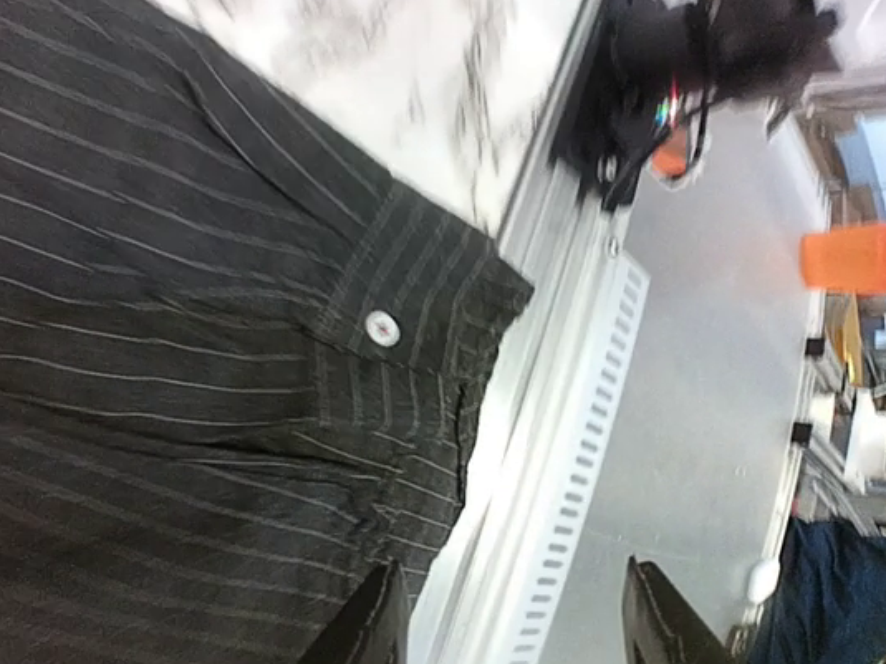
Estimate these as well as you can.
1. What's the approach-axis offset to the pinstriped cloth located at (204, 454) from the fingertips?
2.4 in
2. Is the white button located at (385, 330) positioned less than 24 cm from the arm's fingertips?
yep
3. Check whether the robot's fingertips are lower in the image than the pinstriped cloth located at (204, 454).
yep
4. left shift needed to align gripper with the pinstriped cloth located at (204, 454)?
yep
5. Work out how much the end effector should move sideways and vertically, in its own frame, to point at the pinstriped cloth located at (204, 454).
left: 4.0 in, then down: 1.0 in
